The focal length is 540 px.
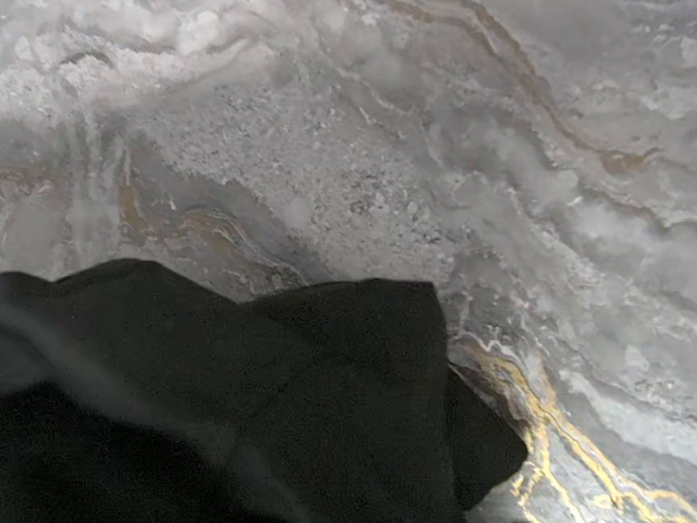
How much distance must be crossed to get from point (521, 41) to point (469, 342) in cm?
9.8

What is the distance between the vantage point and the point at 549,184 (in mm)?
194

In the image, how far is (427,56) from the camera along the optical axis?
0.670 ft

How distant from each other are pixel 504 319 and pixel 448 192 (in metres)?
0.046

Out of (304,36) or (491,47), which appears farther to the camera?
(304,36)

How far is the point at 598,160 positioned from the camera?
189mm

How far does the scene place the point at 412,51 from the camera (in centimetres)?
20.6

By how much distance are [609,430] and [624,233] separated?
2.32 inches

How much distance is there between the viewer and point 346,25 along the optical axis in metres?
0.214

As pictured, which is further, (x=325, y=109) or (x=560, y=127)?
(x=325, y=109)

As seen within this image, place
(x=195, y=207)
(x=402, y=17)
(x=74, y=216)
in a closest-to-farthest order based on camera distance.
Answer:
(x=402, y=17)
(x=195, y=207)
(x=74, y=216)

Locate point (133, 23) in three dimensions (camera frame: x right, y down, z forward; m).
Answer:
(-0.106, -0.109, 0.249)

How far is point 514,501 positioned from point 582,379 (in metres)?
0.046

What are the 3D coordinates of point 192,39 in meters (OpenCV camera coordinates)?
(-0.072, -0.095, 0.238)

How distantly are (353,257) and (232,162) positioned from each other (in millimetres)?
68

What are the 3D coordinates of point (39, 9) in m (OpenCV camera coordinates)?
(-0.170, -0.130, 0.270)

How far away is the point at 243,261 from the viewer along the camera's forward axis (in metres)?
0.234

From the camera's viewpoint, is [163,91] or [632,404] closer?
[632,404]

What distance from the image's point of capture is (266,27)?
22.5 centimetres

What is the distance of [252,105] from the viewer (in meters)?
0.229

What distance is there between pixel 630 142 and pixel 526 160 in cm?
2.9

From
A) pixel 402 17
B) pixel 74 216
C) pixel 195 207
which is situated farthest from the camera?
pixel 74 216

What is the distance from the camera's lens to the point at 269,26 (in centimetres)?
22.5
